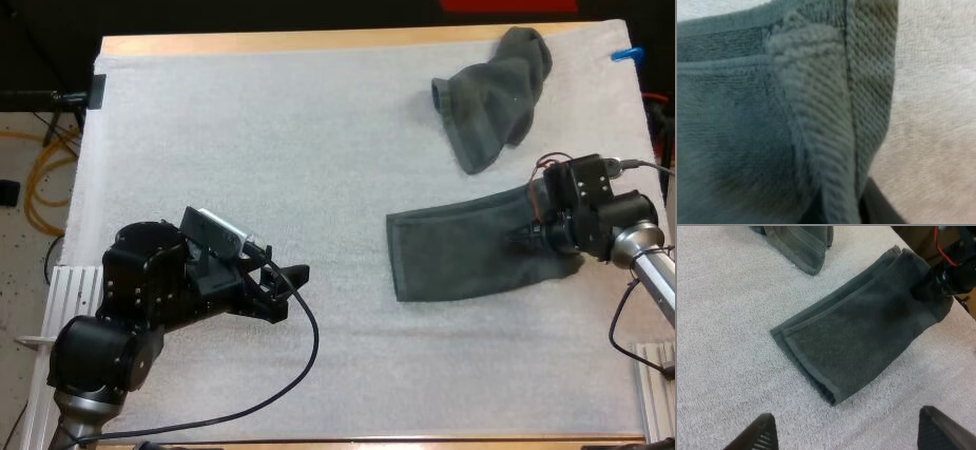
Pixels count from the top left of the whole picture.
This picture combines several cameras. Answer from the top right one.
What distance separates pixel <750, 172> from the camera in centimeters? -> ~14.9 cm
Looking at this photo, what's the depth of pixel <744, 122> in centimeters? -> ~14.9 cm
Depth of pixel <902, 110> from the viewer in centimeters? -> ~18.4 cm
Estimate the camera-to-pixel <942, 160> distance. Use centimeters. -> ~18.8 cm
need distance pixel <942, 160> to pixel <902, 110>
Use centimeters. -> ~4.3 cm
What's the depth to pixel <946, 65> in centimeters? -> ~18.4 cm
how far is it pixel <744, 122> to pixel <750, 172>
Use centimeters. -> ~2.6 cm
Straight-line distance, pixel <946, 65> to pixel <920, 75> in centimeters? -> ~1.8 cm
